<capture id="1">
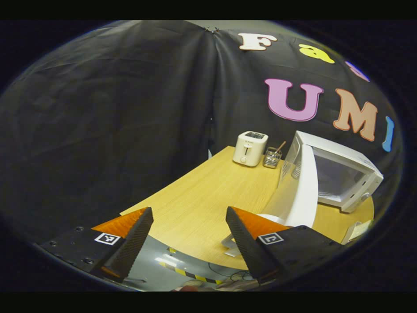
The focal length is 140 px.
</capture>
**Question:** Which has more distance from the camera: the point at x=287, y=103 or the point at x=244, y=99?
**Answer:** point at x=244, y=99

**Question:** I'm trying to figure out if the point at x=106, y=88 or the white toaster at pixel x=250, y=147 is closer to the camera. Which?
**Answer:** point at x=106, y=88

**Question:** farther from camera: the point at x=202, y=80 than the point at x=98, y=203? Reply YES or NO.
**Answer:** YES.

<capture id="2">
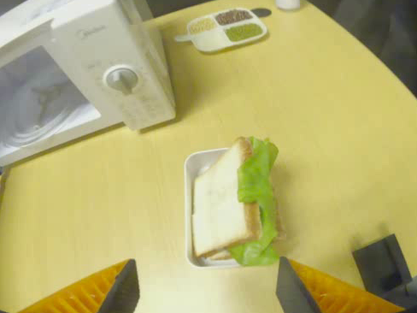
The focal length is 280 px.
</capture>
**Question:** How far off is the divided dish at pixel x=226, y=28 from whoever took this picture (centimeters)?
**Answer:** 53.0

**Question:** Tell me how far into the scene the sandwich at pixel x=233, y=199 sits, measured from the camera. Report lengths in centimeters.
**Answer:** 24.9

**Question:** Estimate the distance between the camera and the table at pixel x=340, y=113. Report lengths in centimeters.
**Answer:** 38.1

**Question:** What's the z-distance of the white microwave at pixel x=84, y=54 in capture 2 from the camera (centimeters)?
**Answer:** 28.5

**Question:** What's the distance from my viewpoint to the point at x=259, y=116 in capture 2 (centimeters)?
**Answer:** 41.3

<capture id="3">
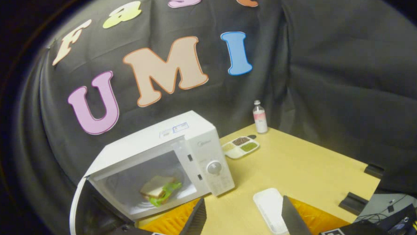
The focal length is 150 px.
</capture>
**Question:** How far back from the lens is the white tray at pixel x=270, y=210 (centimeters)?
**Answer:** 27.6

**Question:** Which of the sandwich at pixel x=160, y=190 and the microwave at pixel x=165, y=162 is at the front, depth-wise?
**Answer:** sandwich

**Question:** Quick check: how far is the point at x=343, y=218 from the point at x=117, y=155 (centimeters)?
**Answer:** 65.3

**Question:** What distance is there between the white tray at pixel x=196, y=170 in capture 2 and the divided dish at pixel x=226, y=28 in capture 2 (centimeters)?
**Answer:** 37.6

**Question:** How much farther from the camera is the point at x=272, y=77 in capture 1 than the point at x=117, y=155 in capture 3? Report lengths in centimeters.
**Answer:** 25.1

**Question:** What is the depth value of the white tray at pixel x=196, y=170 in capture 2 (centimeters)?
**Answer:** 36.0

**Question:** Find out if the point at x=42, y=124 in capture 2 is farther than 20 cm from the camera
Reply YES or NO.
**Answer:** YES.

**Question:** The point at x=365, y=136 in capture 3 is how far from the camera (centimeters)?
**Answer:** 50.9

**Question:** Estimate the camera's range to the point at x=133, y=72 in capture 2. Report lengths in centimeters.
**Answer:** 32.8

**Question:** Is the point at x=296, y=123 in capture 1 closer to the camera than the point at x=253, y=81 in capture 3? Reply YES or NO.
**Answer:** YES.

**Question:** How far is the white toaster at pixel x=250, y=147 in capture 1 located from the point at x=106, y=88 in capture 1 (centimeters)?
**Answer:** 66.1

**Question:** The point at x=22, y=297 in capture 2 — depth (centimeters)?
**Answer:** 33.4

